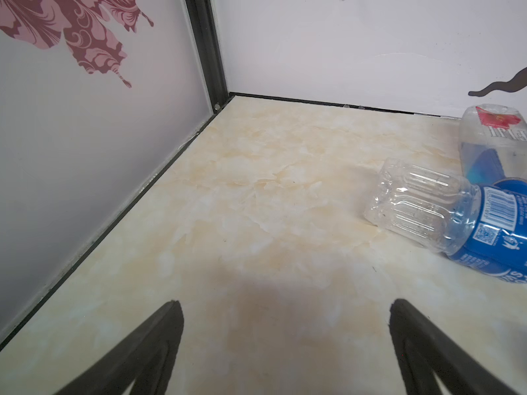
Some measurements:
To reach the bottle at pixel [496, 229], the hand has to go right.
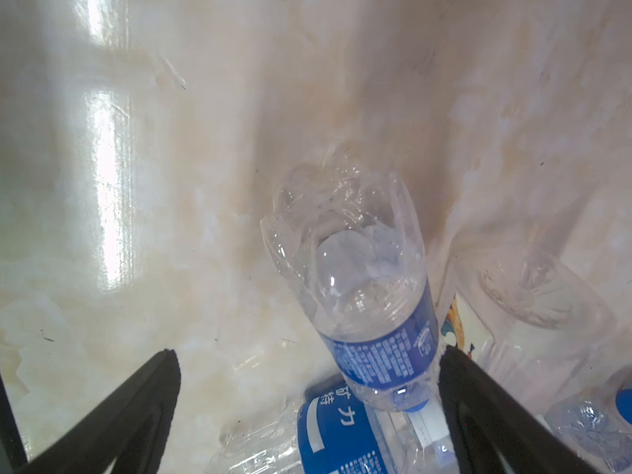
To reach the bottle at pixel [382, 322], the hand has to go right.
